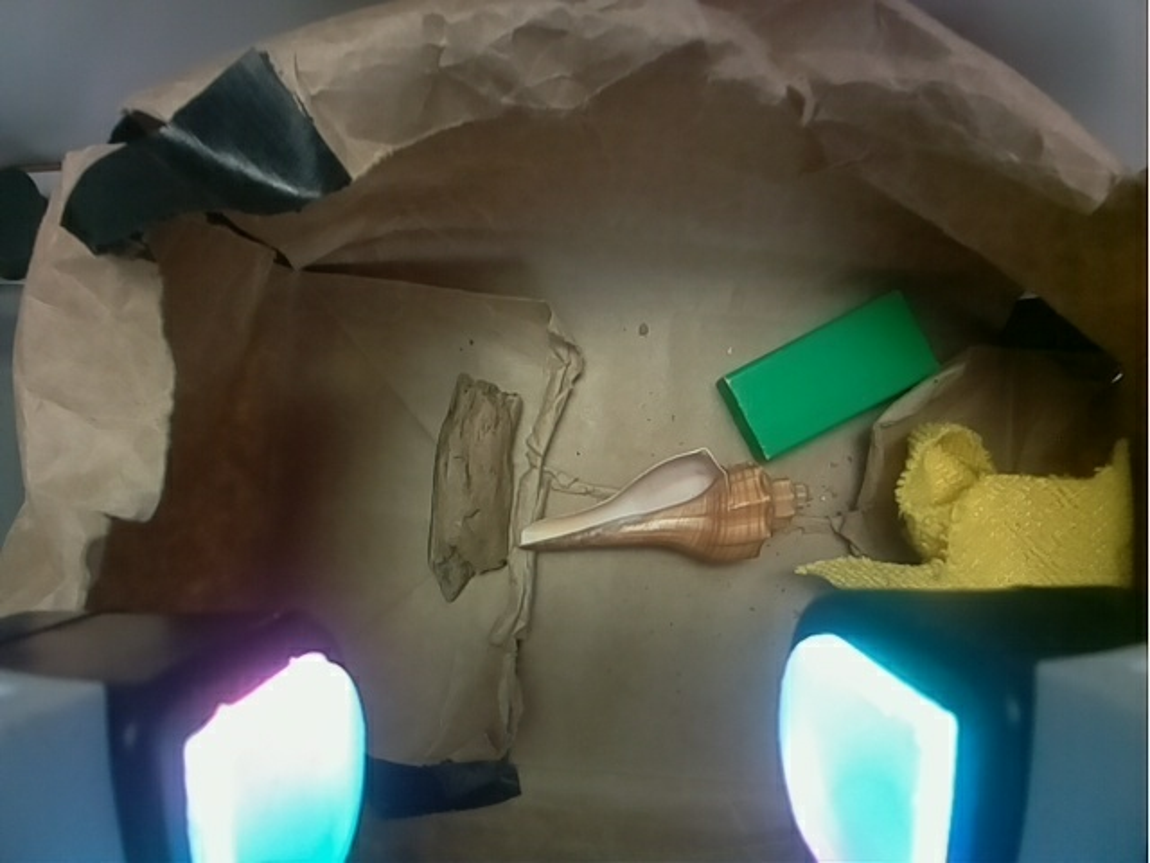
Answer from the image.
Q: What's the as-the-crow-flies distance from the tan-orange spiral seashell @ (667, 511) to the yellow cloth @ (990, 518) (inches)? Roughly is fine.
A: 3 in.
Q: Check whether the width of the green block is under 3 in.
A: Yes.
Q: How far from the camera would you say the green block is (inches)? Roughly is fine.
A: 7 in.
